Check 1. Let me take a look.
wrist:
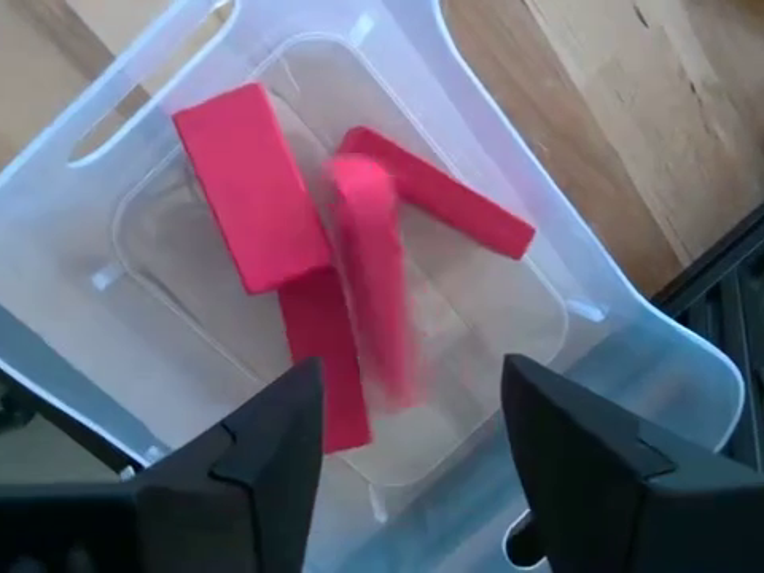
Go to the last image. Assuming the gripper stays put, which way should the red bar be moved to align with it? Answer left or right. Right.
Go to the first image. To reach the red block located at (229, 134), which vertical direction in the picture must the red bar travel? Up.
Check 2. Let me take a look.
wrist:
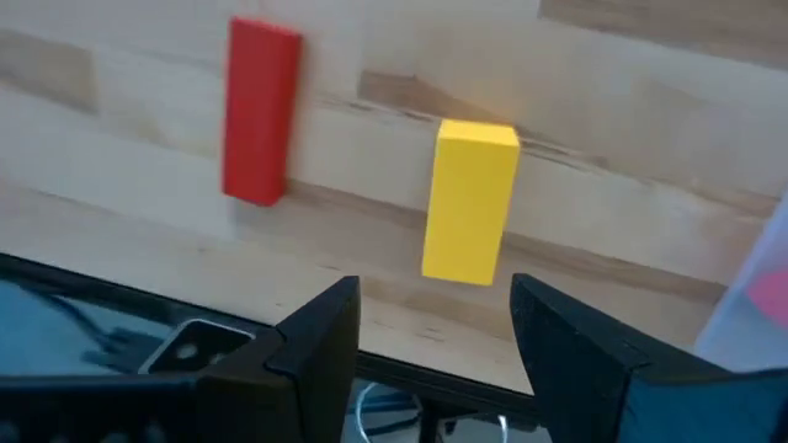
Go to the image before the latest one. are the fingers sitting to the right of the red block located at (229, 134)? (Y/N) Y.
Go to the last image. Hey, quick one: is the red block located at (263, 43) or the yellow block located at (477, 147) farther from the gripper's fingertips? The red block.
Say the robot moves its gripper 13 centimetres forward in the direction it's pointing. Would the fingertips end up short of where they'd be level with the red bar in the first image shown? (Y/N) N.
